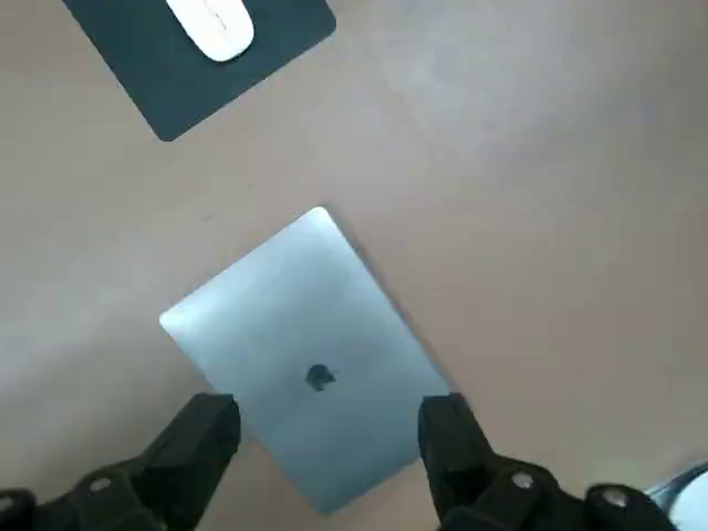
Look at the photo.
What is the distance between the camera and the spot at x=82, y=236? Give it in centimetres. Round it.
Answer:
In camera coordinates, the spot at x=82, y=236 has a depth of 44 centimeters.
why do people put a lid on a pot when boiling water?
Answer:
the lid keeps the heat in so the water boils faster.
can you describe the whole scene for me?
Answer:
a closed silver laptop lies at an angle on a plain beige surface, with two black gripper fingers reaching in from the bottom. at the top left there's part of a dark mat with a white computer mouse on it. a bit of something white and rounded peeks in at the bottom right corner.
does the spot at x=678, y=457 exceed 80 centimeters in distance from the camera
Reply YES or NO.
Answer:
NO
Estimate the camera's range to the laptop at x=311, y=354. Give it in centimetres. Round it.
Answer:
From the lens, the laptop at x=311, y=354 is about 47 centimeters away.
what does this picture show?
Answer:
it shows a gripper's view of a closed laptop on a beige surface, with a mouse on a dark mat near the top.
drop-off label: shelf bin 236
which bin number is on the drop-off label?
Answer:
the label says bin 236.
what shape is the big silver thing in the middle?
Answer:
it's a rectangle with rounded corners.
